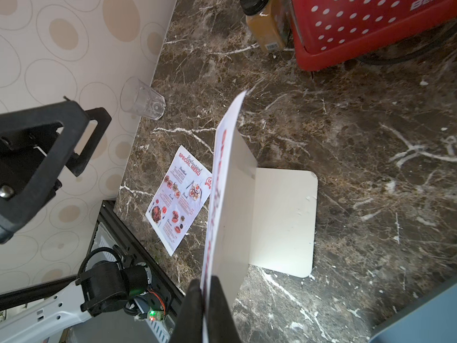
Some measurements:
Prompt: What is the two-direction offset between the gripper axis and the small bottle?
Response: 87 mm right / 155 mm up

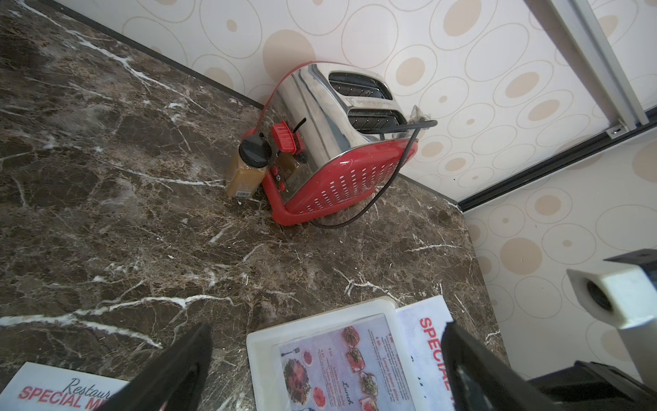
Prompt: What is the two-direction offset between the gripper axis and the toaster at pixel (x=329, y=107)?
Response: 6 mm right / 58 mm up

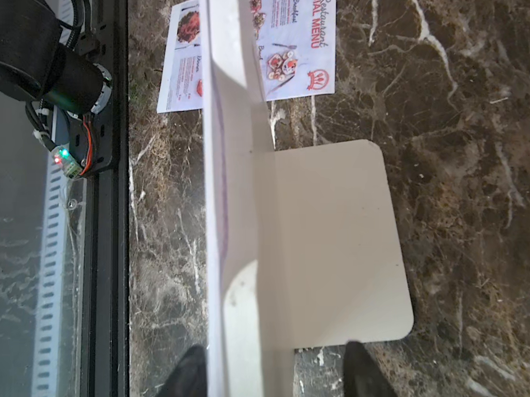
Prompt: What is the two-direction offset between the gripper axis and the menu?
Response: 17 mm right / 90 mm up

